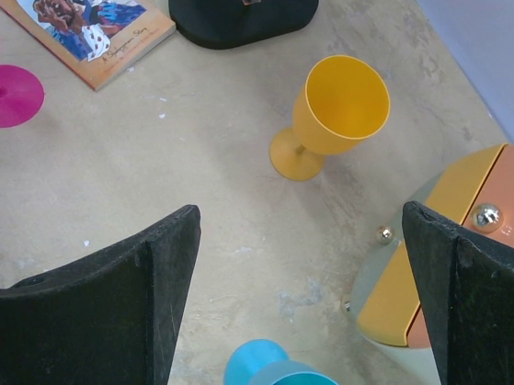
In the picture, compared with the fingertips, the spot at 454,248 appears lower.
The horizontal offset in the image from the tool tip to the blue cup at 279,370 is 0.6 inches left.
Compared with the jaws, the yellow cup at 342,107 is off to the right.
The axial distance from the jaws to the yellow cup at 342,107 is 8.4 inches.
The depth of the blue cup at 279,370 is 10.7 inches.
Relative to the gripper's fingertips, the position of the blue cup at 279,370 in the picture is lower.
